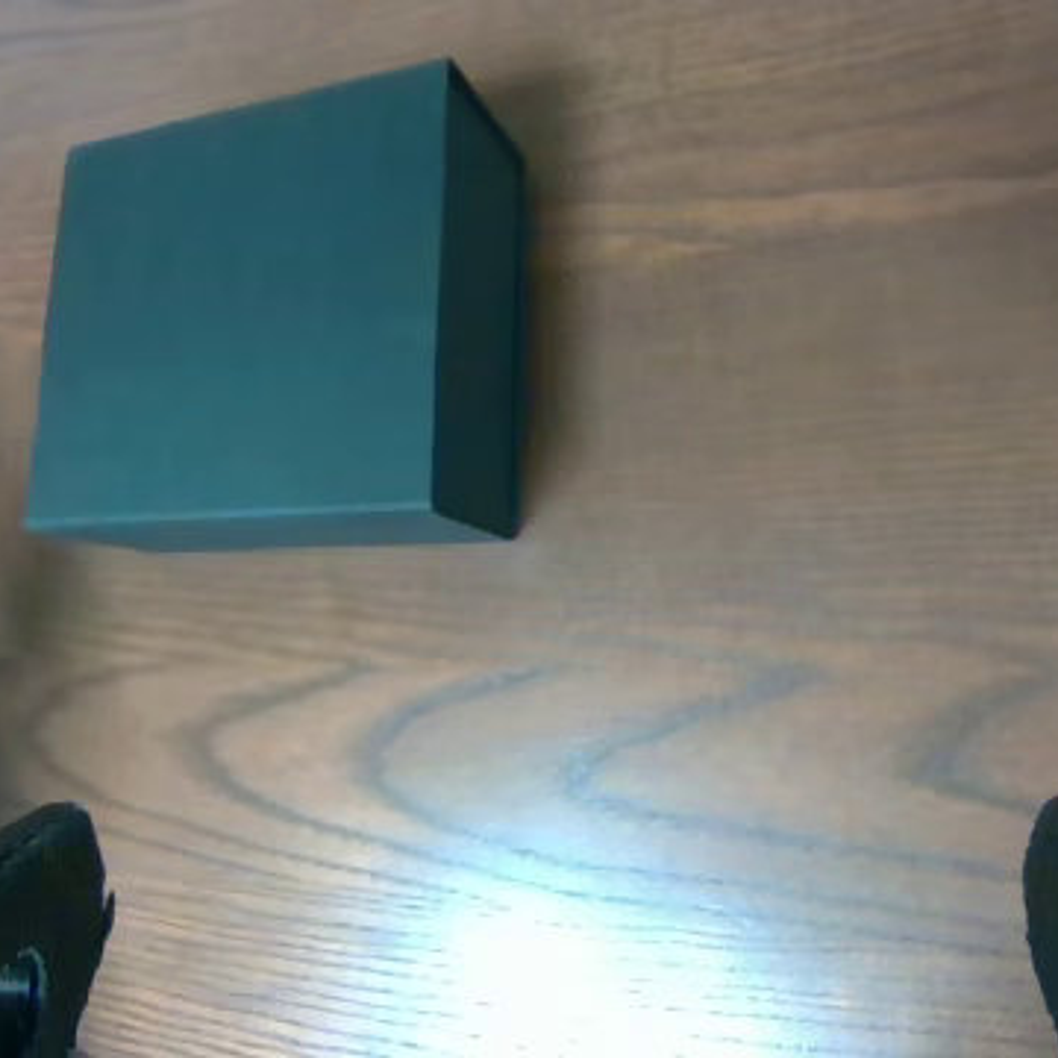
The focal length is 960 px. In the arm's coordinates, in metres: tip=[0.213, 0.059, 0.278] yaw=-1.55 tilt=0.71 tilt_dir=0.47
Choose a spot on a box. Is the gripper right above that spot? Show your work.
Box: pixel (286, 336)
Going straight down, the gripper lands at: (824, 762)
Error right in the picture: about -0.189 m
Error up in the picture: about 0.164 m
Picture right, in the arm's axes = (cos(yaw), sin(yaw)) = (cos(-1.55), sin(-1.55)) = (0.021, -1.000)
Picture up, in the arm's axes = (-sin(yaw), cos(yaw)) = (1.000, 0.021)
Move = error right * picture right + error up * picture up = -0.189 * (0.021, -1.000) + 0.164 * (1.000, 0.021) = (0.160, 0.192) m
Goal = tip + move = (0.213, 0.059) + (0.160, 0.192) = (0.373, 0.251) m
Length of the move = sqrt(0.160^2 + 0.192^2) = 0.250 m
Lined up (within 0.02 m)? 0.250 >= 0.02, so no
